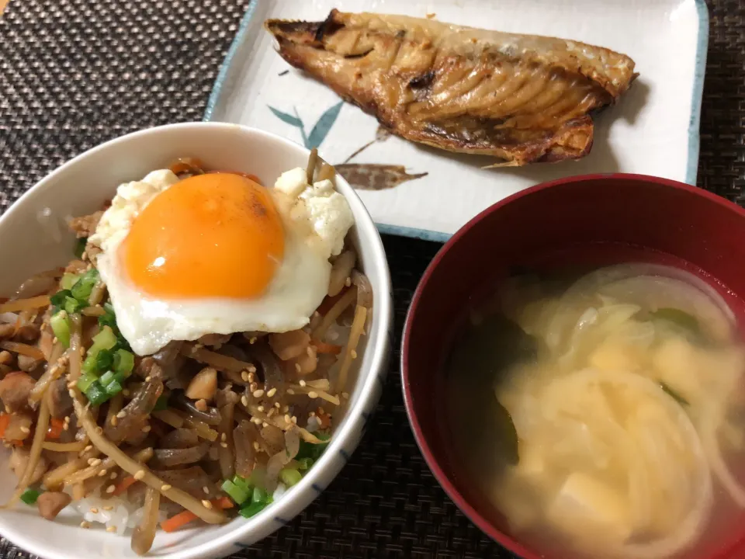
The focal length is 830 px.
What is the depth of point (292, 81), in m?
0.375
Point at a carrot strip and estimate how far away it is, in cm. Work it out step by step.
Location: (191, 515)
Endpoints: (161, 527), (230, 500)
Size in the image = √((230 − 161)² + (527 − 500)²) = 74 px
Physical size ≈ 2.4 cm
Distance from the camera = focal length × physical size / size in the image = 830 × 2.4 / 74 = 26.9 cm
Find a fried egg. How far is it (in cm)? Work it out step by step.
Location: (217, 255)
Endpoints: (101, 273), (345, 234)
Size in the image = √((345 − 101)² + (273 − 234)²) = 247 px
Physical size ≈ 8.3 cm
Distance from the camera = focal length × physical size / size in the image = 830 × 8.3 / 247 = 27.9 cm
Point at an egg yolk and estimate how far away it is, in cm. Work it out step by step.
Location: (206, 240)
Endpoints: (122, 257), (280, 223)
Size in the image = √((280 − 122)² + (257 − 223)²) = 162 px
Physical size ≈ 5.4 cm
Distance from the camera = focal length × physical size / size in the image = 830 × 5.4 / 162 = 27.7 cm
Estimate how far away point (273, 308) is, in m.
0.276
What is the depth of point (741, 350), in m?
0.261
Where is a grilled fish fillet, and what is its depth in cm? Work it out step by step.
Location: (463, 81)
Endpoints: (265, 25), (612, 102)
Size in the image = √((612 − 265)² + (102 − 25)²) = 355 px
Physical size ≈ 14.9 cm
Distance from the camera = focal length × physical size / size in the image = 830 × 14.9 / 355 = 34.8 cm
